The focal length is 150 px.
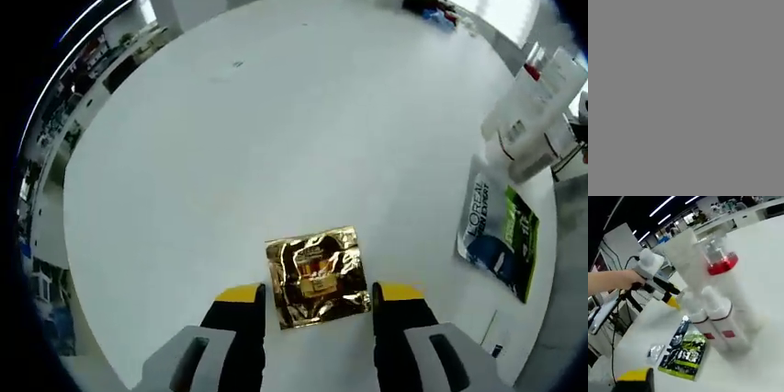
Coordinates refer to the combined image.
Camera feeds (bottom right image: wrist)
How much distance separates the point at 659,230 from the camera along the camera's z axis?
17.087 ft

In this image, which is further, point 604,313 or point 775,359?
point 604,313

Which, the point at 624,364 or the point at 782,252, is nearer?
the point at 782,252

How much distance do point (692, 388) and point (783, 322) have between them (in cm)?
18.5

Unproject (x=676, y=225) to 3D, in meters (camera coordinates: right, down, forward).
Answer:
(-0.477, -2.561, 5.042)

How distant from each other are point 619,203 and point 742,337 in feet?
13.827

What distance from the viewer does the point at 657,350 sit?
1.140 ft

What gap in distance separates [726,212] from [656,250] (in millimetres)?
2508

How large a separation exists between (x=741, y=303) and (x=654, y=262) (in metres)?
0.295

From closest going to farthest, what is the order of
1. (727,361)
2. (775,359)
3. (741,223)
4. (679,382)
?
(775,359)
(727,361)
(679,382)
(741,223)

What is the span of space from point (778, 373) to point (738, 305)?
10.9cm

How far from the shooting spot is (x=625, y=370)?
1.229ft

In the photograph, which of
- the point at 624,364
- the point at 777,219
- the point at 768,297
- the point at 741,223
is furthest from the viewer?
the point at 741,223

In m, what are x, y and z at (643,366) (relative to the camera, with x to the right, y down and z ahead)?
(-0.121, 0.180, 0.333)

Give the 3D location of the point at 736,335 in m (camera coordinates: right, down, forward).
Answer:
(0.065, 0.055, 0.176)

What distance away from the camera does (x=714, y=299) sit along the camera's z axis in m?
0.163

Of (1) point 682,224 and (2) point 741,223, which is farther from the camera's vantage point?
(1) point 682,224

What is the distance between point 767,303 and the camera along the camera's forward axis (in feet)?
0.790

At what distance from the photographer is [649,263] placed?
40.1 cm

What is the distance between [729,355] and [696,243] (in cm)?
17.5

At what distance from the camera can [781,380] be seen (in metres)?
0.122

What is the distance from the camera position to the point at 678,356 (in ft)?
0.907

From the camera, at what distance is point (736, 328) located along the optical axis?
0.563 feet
